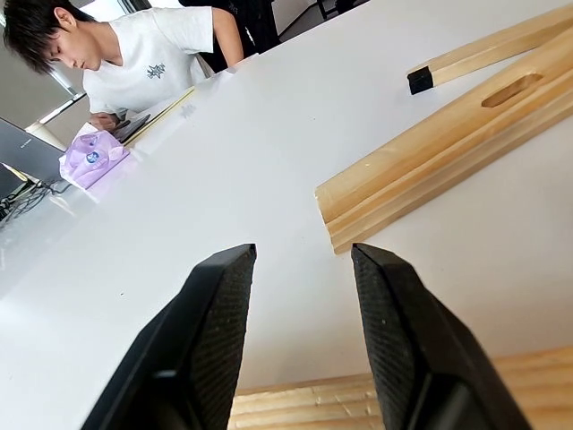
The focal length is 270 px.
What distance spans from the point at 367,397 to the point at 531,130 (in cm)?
14.0

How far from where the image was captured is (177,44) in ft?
2.938

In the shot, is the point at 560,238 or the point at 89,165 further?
the point at 89,165

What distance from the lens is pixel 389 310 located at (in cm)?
6.4

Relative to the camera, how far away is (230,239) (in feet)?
0.615

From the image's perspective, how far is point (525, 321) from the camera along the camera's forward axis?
0.078m

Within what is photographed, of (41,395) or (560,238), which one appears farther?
(41,395)

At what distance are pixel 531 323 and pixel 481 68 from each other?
0.181 m

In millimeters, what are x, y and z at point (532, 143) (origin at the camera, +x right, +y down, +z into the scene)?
(111, -42, 127)

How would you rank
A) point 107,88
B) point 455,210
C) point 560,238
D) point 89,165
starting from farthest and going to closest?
point 107,88, point 89,165, point 455,210, point 560,238

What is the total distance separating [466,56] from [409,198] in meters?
0.128

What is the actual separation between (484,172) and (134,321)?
0.216 metres

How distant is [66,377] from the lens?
17.1cm

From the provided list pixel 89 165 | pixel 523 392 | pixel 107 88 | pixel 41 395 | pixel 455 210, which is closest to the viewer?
pixel 523 392

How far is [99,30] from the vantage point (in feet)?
2.775

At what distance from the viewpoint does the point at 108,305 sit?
204 mm

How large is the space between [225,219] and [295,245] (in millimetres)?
81

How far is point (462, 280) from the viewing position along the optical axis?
0.094 m

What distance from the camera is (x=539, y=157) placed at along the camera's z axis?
0.392 feet

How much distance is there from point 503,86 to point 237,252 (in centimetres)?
14.8

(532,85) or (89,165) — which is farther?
(89,165)

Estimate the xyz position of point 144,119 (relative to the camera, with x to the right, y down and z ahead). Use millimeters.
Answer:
(-430, -323, 777)

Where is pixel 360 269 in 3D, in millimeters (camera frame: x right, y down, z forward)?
(21, 12, 88)
